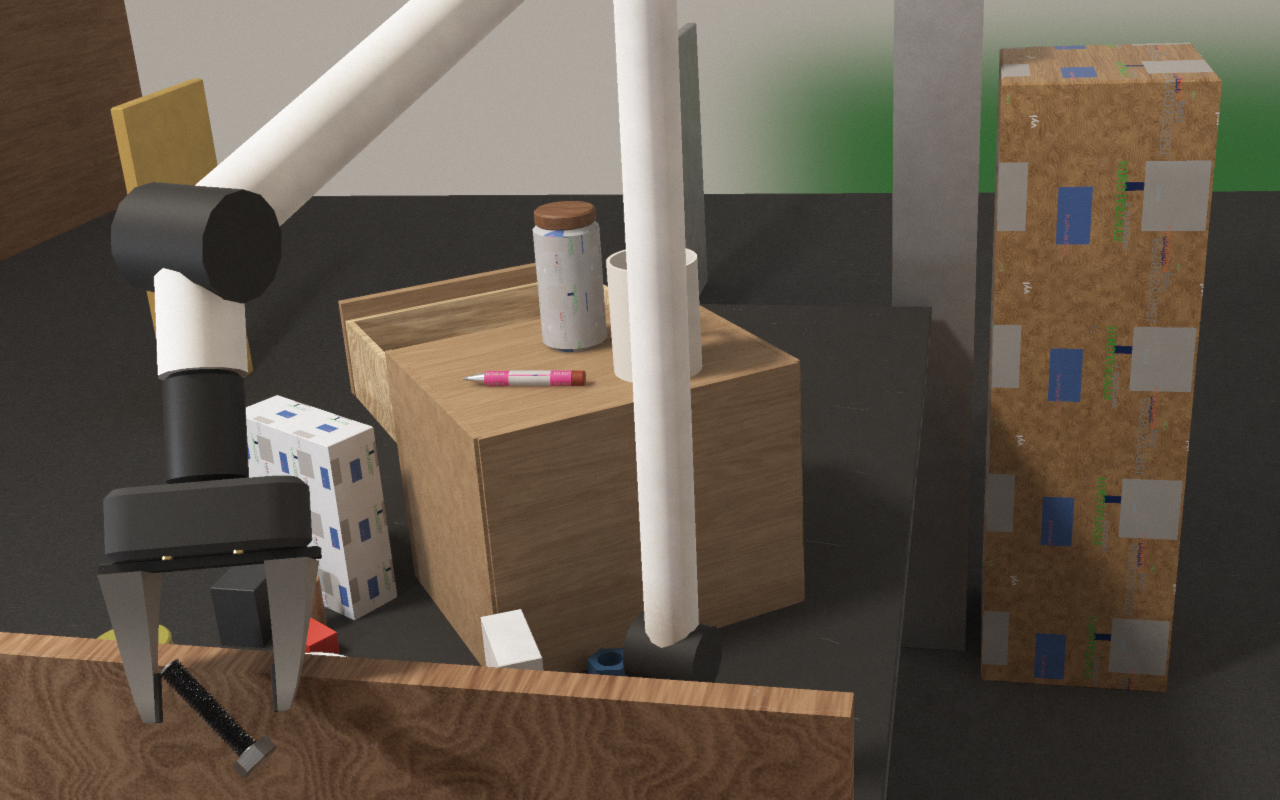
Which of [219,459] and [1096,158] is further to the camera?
[1096,158]

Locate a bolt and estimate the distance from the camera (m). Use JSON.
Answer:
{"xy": [219, 719], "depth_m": 0.700}

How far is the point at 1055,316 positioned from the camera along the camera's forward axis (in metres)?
2.231

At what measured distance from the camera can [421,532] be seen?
152.8 centimetres

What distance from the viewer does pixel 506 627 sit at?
1.300 metres

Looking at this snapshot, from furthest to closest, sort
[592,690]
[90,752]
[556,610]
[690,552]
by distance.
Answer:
1. [556,610]
2. [690,552]
3. [90,752]
4. [592,690]

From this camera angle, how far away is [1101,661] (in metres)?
2.441

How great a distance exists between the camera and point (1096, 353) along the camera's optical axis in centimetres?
224.0

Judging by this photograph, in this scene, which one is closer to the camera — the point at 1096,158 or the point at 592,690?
the point at 592,690

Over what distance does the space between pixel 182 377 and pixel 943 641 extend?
82.09 inches

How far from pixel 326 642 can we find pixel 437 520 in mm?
164

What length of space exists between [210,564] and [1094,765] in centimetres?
188.6

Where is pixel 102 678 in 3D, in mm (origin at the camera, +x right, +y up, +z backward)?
(-280, -145, -749)

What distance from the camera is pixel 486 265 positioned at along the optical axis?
16.559ft

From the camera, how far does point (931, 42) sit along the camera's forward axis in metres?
2.201

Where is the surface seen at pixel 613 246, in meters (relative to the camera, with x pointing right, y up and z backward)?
(-0.095, 0.552, -5.173)

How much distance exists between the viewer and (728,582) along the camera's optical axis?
56.96 inches

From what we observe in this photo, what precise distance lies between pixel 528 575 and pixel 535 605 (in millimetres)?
34
